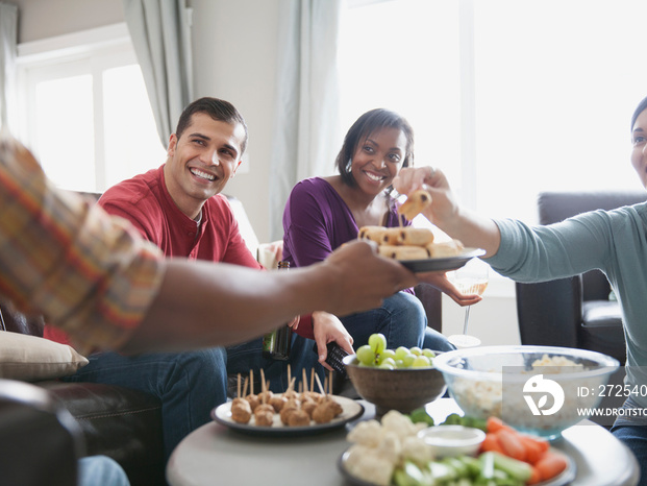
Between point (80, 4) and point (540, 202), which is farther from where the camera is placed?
point (80, 4)

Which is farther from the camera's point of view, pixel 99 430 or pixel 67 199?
pixel 99 430

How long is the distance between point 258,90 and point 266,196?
0.76 metres

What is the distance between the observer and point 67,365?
5.78ft

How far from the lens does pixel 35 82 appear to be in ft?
19.5

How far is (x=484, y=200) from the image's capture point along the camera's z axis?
3.74 m

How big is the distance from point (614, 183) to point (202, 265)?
10.5ft

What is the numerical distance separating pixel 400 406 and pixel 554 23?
9.96 ft

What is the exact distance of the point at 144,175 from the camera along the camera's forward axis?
207 cm

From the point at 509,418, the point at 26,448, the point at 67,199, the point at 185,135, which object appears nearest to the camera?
the point at 26,448

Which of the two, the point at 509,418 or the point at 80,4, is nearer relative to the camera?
the point at 509,418

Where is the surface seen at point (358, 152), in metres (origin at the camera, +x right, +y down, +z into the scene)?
(0.14, -0.35, 2.37)

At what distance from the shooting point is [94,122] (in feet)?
17.8

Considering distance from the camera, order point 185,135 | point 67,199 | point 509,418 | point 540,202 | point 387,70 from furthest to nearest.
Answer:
point 387,70 > point 540,202 > point 185,135 > point 509,418 > point 67,199

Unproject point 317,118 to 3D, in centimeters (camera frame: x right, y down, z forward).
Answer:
(-4, -78, 386)

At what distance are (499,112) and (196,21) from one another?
240 cm

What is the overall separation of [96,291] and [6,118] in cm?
591

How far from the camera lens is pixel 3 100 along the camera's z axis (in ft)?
19.0

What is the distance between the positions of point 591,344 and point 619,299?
3.65ft

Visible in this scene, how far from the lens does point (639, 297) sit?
1490mm

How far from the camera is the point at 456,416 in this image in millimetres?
1056

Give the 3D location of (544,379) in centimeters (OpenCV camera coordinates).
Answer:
(37, 23, 101)

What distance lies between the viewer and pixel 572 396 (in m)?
1.02
